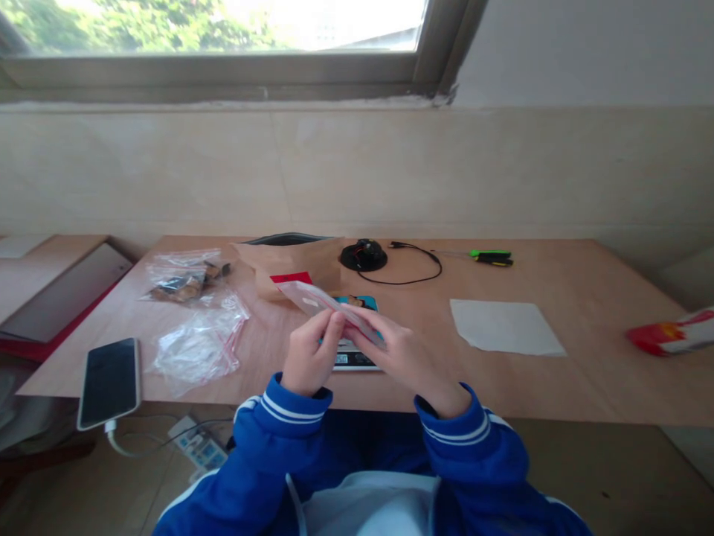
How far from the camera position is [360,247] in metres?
0.61

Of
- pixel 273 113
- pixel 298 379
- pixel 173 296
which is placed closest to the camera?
pixel 298 379

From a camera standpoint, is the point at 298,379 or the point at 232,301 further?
the point at 232,301

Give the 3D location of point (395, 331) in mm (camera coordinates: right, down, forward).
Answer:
(38, 88, 254)

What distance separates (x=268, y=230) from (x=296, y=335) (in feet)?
1.56

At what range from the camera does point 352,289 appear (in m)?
0.54

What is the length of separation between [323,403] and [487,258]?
579 millimetres

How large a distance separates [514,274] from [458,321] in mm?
236

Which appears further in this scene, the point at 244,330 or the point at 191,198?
the point at 191,198

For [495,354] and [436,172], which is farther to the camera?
[436,172]

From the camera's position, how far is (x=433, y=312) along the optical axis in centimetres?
51.0

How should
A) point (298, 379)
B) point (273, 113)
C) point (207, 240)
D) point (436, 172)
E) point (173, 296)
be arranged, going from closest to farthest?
point (298, 379) < point (273, 113) < point (173, 296) < point (436, 172) < point (207, 240)

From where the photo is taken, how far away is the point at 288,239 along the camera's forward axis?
35.3 centimetres

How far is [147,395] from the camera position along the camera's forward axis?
331 millimetres

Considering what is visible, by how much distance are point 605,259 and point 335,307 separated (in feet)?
2.53

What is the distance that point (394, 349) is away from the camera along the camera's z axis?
0.25 metres

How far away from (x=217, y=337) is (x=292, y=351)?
26.4 cm

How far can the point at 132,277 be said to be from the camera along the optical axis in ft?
1.61

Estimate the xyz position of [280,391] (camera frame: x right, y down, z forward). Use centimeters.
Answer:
(-7.9, 16.9, 23.4)

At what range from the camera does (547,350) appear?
466 mm

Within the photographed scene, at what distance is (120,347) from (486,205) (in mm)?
855

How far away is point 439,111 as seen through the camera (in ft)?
1.42

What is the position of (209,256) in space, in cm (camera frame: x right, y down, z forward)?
(-33.6, -3.6, 50.1)
